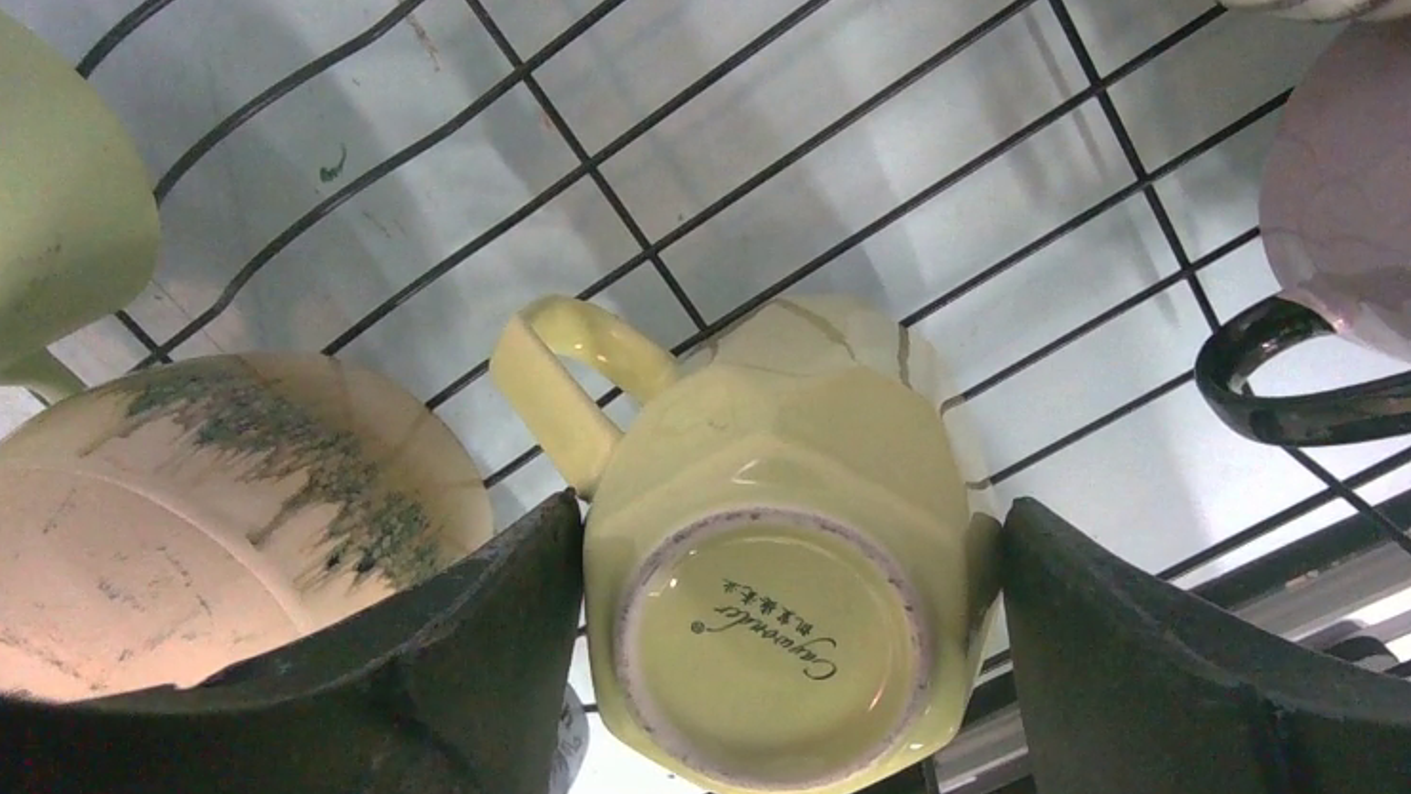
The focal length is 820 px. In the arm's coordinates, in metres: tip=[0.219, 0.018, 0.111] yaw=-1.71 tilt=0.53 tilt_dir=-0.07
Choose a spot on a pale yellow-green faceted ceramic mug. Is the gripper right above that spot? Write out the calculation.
Pale yellow-green faceted ceramic mug: at (789, 526)
Where the gripper would land: (795, 515)
Gap right in the image ~ 0.000 m
Gap up in the image ~ 0.015 m
Image right, in the arm's axes = (cos(yaw), sin(yaw)) = (cos(-1.71), sin(-1.71)) = (-0.139, -0.990)
Image up, in the arm's axes = (-sin(yaw), cos(yaw)) = (0.990, -0.139)
Move = gap right * image right + gap up * image up = 0.000 * (-0.139, -0.990) + 0.015 * (0.990, -0.139) = (0.015, -0.002) m
Goal = tip + move = (0.219, 0.018) + (0.015, -0.002) = (0.234, 0.016) m
Length of the move = sqrt(0.015**2 + (-0.002)**2) = 0.015 m
Lined up (within 0.02 m)? 0.015 < 0.02, so yes
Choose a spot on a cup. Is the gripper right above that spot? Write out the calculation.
Cup: at (71, 193)
Where the gripper would land: (795, 515)
Gap right in the image ~ -0.159 m
Gap up in the image ~ 0.052 m
Image right, in the arm's axes = (cos(yaw), sin(yaw)) = (cos(-1.71), sin(-1.71)) = (-0.139, -0.990)
Image up, in the arm's axes = (-sin(yaw), cos(yaw)) = (0.990, -0.139)
Move = gap right * image right + gap up * image up = -0.159 * (-0.139, -0.990) + 0.052 * (0.990, -0.139) = (0.074, 0.150) m
Goal = tip + move = (0.219, 0.018) + (0.074, 0.150) = (0.293, 0.168) m
Length of the move = sqrt(0.074**2 + 0.150**2) = 0.167 m
Lined up (within 0.02 m)? 0.167 >= 0.02, so no
